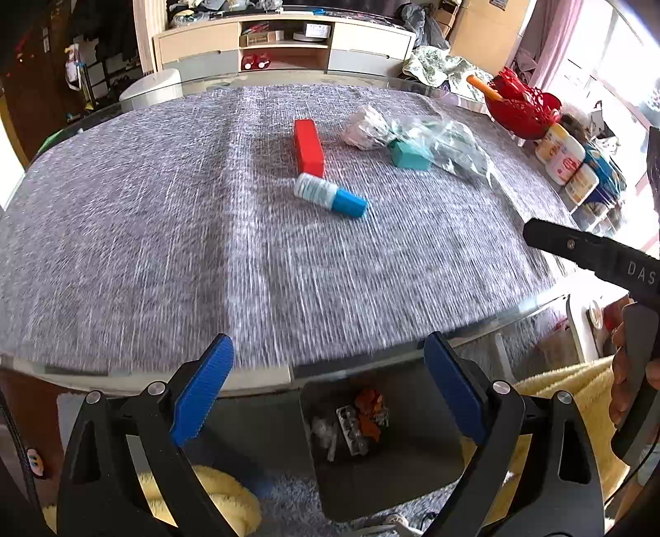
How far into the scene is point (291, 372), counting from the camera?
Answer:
Around 5.2 in.
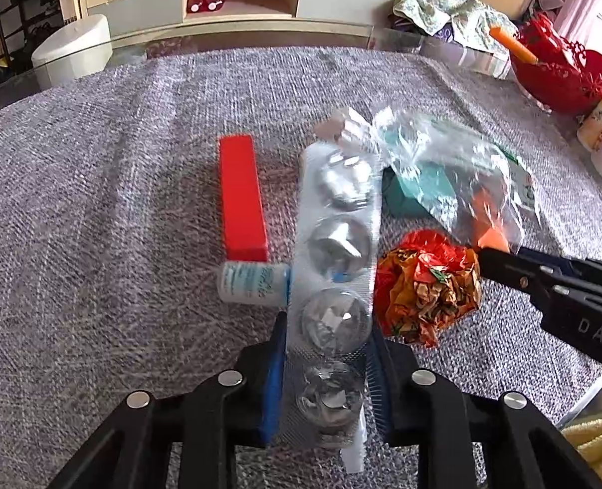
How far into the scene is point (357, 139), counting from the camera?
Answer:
Around 6.2 in.
